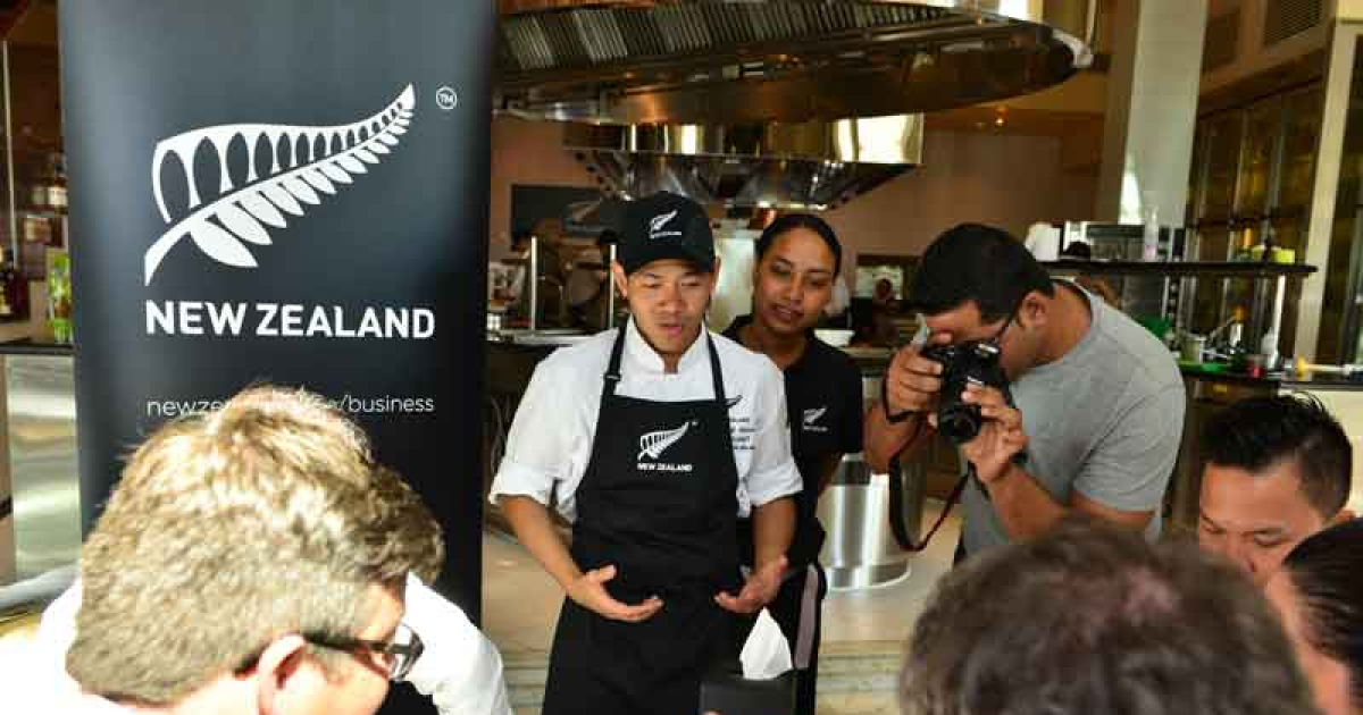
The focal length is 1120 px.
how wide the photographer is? About 0.48 meters, judging by the image.
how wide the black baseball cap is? About 0.16 meters, judging by the image.
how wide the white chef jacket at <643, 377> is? About 0.47 meters, judging by the image.
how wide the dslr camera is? About 0.16 meters, judging by the image.
